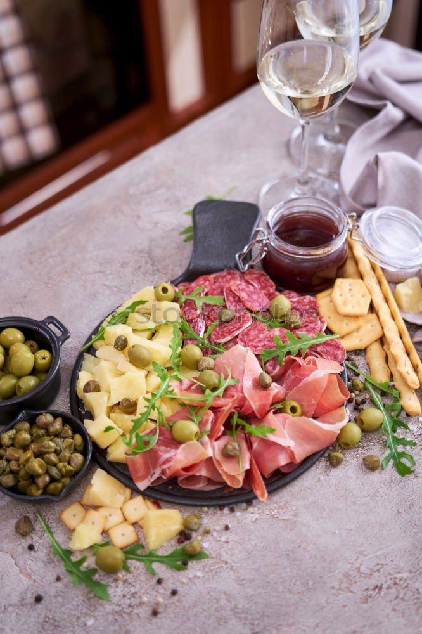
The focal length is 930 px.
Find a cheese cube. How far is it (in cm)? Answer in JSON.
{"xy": [161, 526], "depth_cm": 74.3}
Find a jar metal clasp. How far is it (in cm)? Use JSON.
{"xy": [248, 248], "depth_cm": 86.3}
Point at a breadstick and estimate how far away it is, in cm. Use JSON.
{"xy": [384, 317], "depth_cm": 84.1}
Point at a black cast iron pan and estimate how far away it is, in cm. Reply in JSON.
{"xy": [204, 258], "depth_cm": 89.7}
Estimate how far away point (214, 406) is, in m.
0.773
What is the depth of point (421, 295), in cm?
86.7
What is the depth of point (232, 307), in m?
0.839
